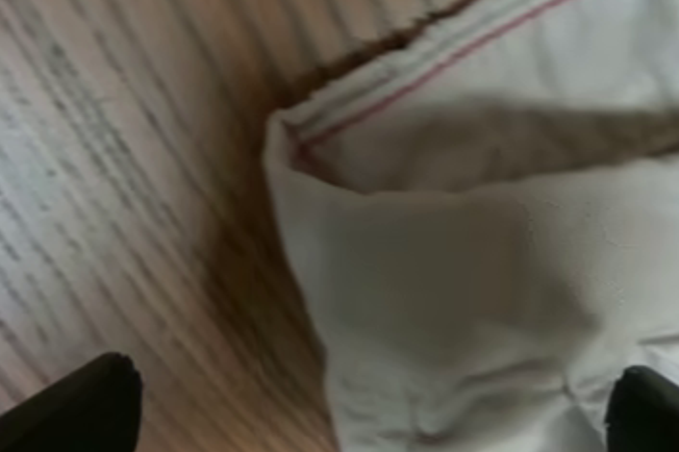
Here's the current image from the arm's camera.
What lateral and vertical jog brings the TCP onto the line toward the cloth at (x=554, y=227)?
Right: 3.2cm, then up: 1.4cm.
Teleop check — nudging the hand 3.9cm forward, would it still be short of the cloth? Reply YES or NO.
NO.
